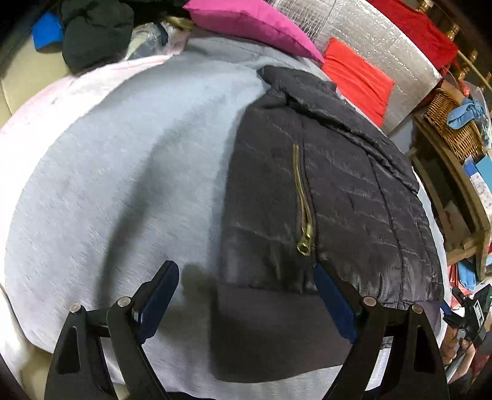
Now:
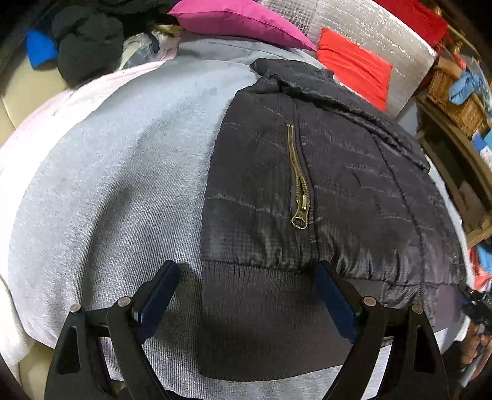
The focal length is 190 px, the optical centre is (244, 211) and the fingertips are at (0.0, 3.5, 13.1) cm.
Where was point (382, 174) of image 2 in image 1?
[374, 198]
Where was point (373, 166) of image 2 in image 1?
[367, 190]
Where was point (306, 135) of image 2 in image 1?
[310, 157]
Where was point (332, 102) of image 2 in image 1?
[335, 122]
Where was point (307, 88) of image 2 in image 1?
[314, 106]
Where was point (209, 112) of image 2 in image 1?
[220, 124]
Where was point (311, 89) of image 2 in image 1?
[317, 107]
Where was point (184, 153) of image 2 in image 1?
[197, 170]
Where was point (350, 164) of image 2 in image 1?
[346, 188]
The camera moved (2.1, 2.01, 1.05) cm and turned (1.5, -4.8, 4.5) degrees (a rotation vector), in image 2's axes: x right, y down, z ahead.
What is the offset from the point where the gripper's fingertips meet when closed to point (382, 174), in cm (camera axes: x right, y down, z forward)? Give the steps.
Same point in image 1: (374, 198)
Lens distortion: too large to triangulate
Depth by eye ≈ 18.9 cm
Right of the camera ≈ 17.3 cm
Down from the camera ≈ -4.6 cm
From the fingertips = (right, down, depth) − fingertips = (17.3, -4.6, 18.9) − (0.0, 3.5, 13.1) = (17.3, -8.1, 5.8) cm
Between the fingers? no
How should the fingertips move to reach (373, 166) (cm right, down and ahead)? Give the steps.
Same point in image 1: (367, 190)
Lens distortion: too large to triangulate
Depth by eye ≈ 19.3 cm
Right of the camera ≈ 16.1 cm
Down from the camera ≈ -5.6 cm
From the fingertips = (right, down, depth) − fingertips = (16.1, -5.6, 19.3) − (0.0, 3.5, 13.1) = (16.1, -9.1, 6.2) cm
Between the fingers? no
